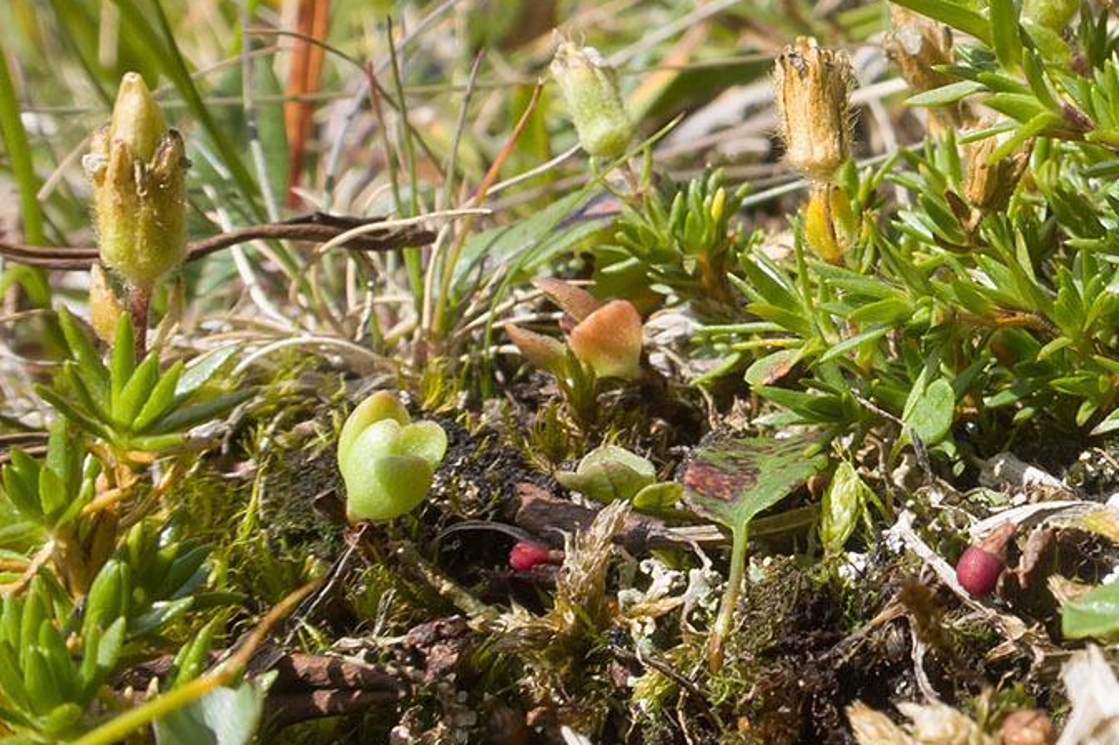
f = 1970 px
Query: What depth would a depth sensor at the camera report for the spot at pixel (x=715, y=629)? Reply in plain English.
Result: 0.081 meters from the camera.
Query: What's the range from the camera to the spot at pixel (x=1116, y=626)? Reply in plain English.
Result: Estimated at 0.073 meters.
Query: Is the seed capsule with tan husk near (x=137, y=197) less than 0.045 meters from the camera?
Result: No
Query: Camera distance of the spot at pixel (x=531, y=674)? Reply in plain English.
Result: I'd estimate 0.083 meters.
